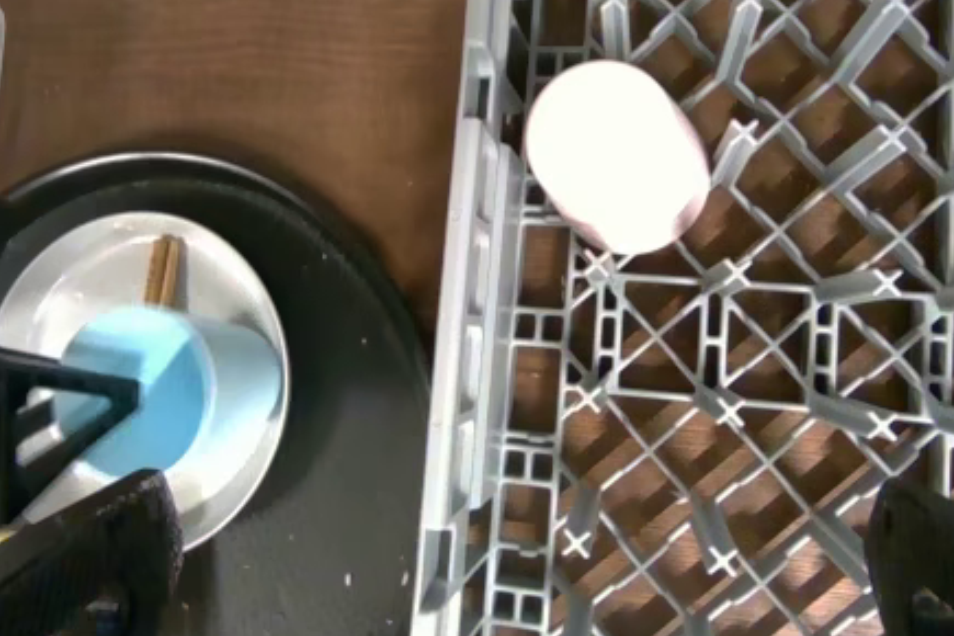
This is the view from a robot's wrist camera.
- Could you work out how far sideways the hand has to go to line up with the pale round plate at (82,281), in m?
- left by 0.251 m
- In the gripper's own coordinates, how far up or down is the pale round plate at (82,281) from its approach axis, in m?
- down by 0.116 m
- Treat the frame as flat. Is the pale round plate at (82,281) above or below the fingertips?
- above
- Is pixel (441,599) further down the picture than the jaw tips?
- yes
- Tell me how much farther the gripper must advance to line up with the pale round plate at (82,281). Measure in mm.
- 292 mm
